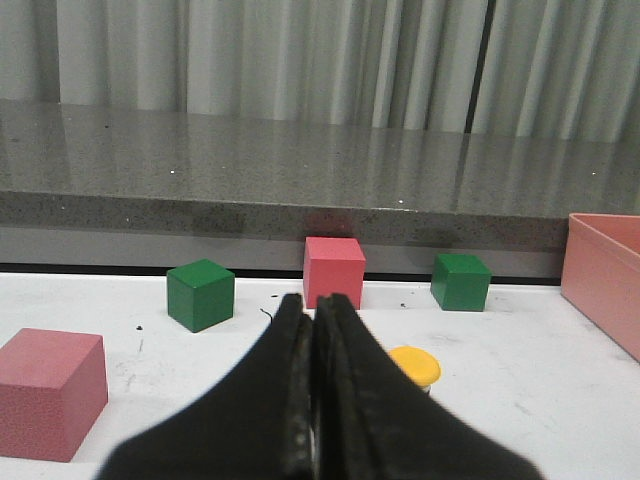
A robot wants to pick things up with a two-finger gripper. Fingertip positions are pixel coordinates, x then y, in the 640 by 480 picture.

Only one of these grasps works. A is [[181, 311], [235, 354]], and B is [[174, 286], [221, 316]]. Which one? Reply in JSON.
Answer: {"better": "B", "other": "finger_hits_object"}

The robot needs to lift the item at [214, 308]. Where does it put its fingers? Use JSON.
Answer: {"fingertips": [[159, 306], [242, 300]]}

